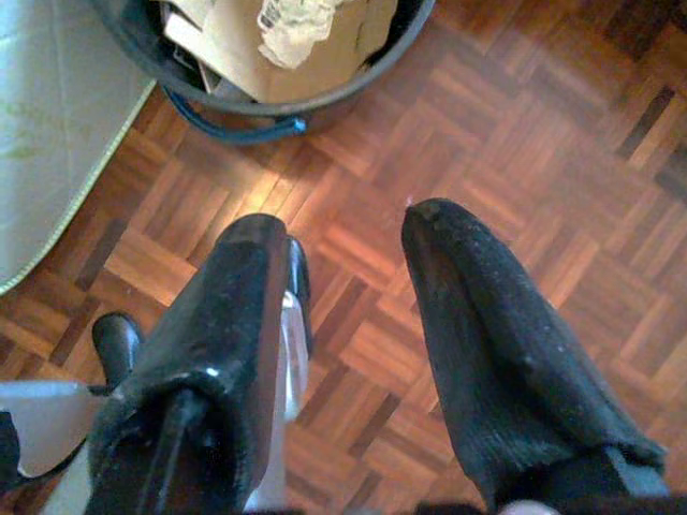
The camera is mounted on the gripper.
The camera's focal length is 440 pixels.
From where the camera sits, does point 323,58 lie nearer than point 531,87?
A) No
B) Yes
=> B
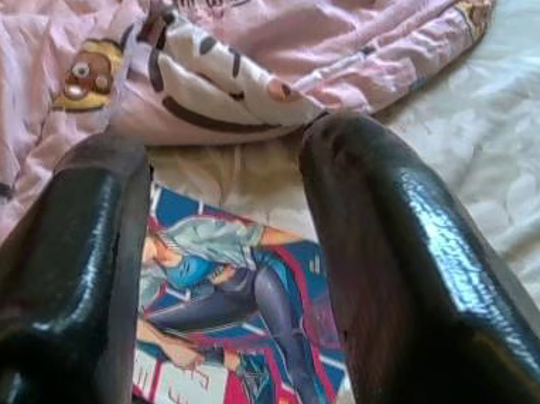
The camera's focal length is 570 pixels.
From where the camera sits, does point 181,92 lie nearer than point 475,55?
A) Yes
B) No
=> A
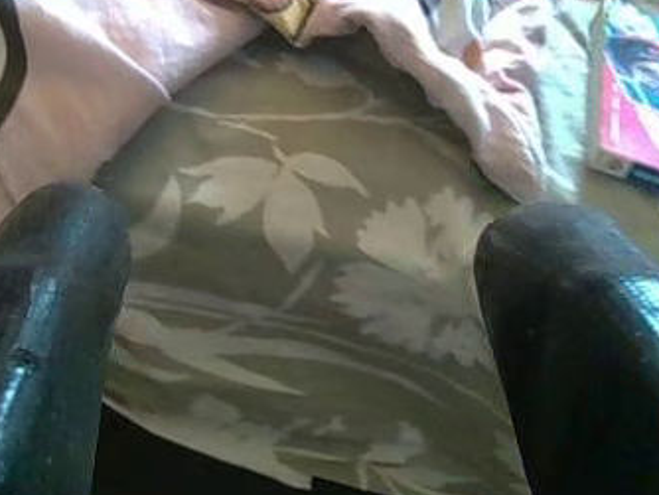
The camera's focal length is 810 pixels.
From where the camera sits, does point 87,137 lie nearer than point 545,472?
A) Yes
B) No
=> B
